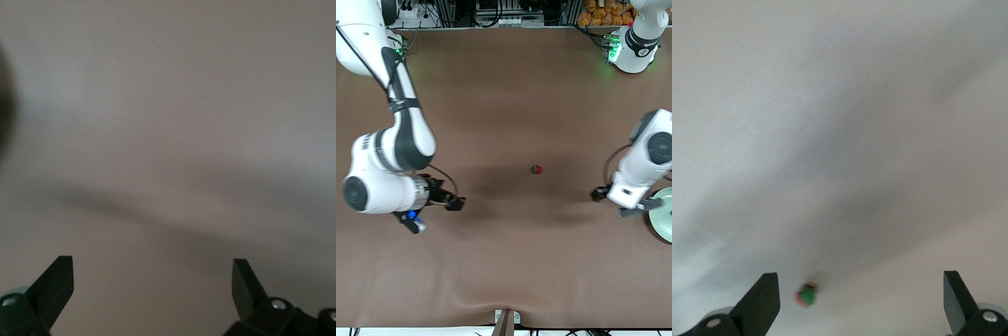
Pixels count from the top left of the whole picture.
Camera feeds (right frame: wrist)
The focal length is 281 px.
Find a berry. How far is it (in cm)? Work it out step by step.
Position in the image: (807, 295)
Edges: (802, 306), (810, 282)
Size in the image = √((810 - 802)² + (306 - 282)²) = 25 px
Actual size ≈ 4.1 cm
Depth = focal length · actual size / size in the image = 281 · 4.1 / 25 = 46.1 cm
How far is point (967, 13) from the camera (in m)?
0.227
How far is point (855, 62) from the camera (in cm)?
26.2
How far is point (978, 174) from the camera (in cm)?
30.7
